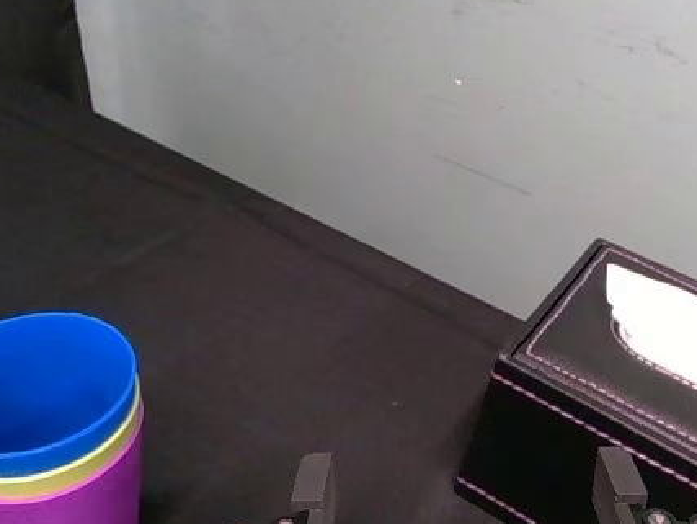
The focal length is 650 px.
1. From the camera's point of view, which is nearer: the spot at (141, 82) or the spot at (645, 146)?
spot at (645, 146)
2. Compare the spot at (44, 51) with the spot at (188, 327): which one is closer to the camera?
spot at (188, 327)
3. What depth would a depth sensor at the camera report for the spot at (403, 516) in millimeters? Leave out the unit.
302
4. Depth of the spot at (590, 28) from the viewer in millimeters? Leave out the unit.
561
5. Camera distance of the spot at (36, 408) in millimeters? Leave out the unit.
259
